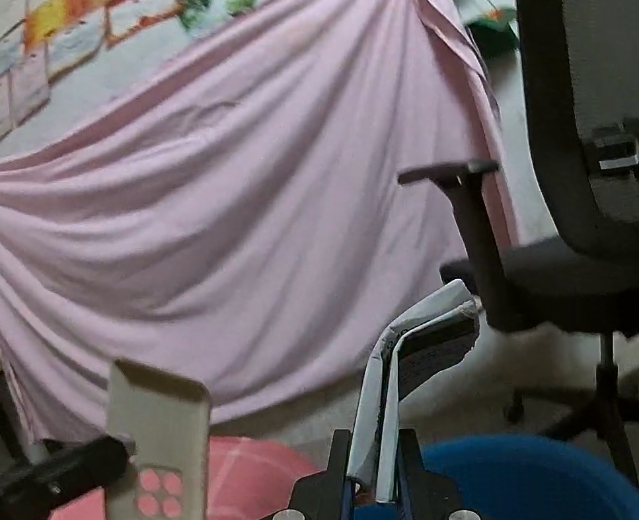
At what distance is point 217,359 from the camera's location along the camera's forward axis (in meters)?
1.079

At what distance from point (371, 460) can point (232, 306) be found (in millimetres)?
1021

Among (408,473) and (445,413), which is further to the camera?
(445,413)

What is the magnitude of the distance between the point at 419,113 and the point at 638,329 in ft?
2.518

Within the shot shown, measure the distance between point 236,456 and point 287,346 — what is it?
2.400ft

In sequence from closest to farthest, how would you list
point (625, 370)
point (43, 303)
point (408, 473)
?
point (408, 473) → point (625, 370) → point (43, 303)

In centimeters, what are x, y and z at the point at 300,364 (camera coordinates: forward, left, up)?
(108.6, 5.5, -28.4)

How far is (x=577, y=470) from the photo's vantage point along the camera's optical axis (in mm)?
213

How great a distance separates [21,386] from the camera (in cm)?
108.6

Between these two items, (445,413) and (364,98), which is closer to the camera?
(364,98)

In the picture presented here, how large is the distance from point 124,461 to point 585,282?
1.817 ft

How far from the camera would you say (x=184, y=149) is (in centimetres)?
102.3

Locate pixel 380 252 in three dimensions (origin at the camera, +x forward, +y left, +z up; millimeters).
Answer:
(1058, -158, 21)

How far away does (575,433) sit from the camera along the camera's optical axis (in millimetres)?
634

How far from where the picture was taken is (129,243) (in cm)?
104.6

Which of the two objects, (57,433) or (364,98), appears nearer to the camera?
(364,98)

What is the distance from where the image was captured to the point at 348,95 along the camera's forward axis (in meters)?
1.015

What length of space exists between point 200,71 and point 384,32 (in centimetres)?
50.1

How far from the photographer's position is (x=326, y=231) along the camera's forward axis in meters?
1.053

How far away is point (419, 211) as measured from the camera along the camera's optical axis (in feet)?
3.392

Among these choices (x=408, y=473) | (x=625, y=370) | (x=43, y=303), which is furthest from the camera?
(x=43, y=303)

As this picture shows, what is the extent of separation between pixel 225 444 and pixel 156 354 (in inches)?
31.51

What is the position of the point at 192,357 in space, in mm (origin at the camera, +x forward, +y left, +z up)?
(1080, 361, -261)
